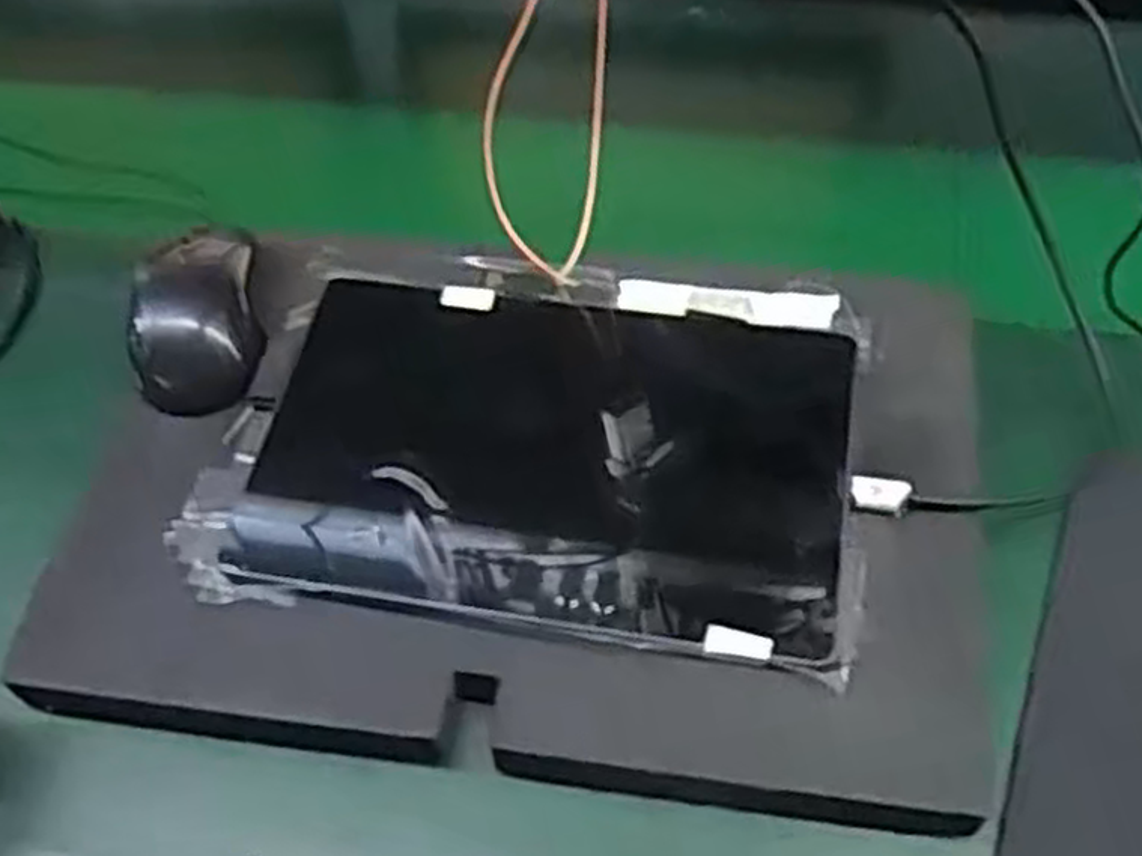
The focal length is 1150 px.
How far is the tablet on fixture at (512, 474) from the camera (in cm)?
51.1
